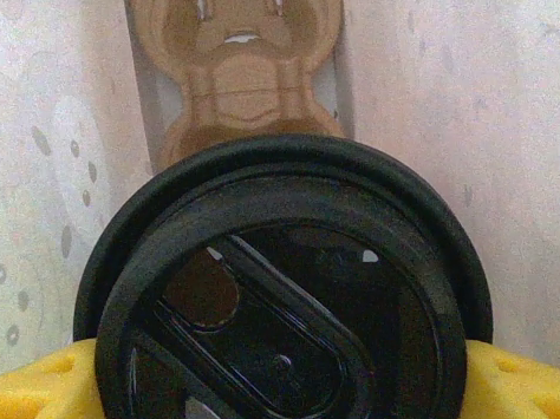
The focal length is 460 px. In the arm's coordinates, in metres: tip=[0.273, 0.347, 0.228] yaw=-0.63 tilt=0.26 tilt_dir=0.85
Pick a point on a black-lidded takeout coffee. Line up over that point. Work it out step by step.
Black-lidded takeout coffee: pixel (282, 328)
Spot straight below the gripper: (289, 367)
Error right in the image ~ -0.001 m
Error up in the image ~ 0.012 m
Image right, in the arm's axes = (cos(yaw), sin(yaw)) = (cos(-0.63), sin(-0.63)) = (0.808, -0.589)
Image up, in the arm's axes = (-sin(yaw), cos(yaw)) = (0.589, 0.808)
Move = error right * image right + error up * image up = -0.001 * (0.808, -0.589) + 0.012 * (0.589, 0.808) = (0.006, 0.010) m
New position = tip + move = (0.273, 0.347) + (0.006, 0.010) = (0.279, 0.357) m
Length of the move = sqrt(0.006**2 + 0.010**2) = 0.012 m
Already lined up (within 0.02 m)? 0.012 < 0.02, so yes
